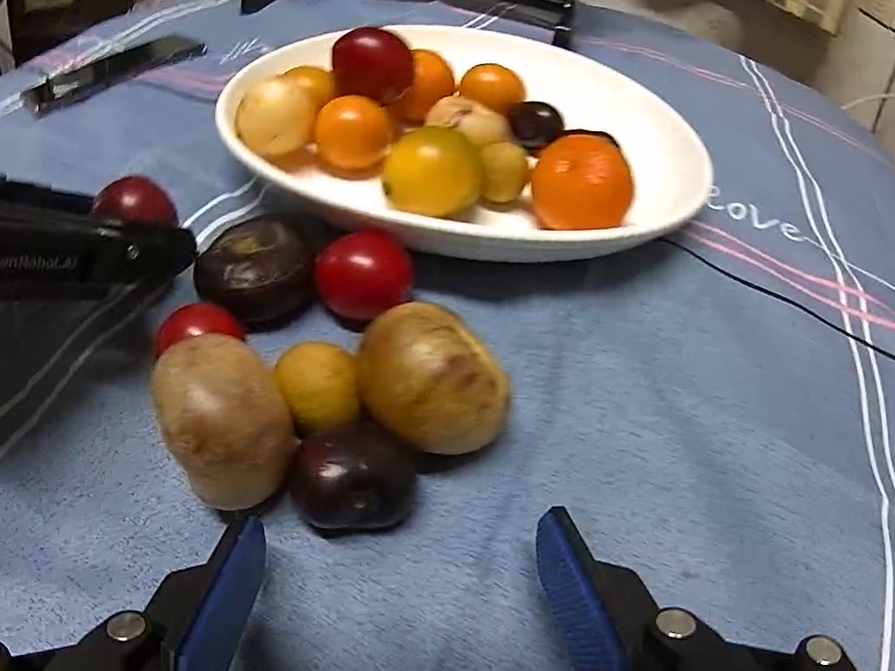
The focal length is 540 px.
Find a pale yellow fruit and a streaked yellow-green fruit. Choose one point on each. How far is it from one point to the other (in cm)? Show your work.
Pale yellow fruit: pixel (316, 377), depth ≈ 14.2 cm
Streaked yellow-green fruit: pixel (433, 172), depth ≈ 19.1 cm
Gap across the image ≈ 8.4 cm
Depth gap = 19.1 - 14.2 = 4.9 cm
Distance = √(gap across the image² + depth gap²) = √(8.4² + 4.9²) = 9.7 cm
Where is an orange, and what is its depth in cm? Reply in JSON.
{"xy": [583, 184], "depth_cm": 19.1}
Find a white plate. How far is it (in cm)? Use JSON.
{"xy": [671, 164], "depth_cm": 24.3}
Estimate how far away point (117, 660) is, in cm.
6.4
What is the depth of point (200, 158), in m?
0.25
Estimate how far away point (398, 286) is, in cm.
17.6
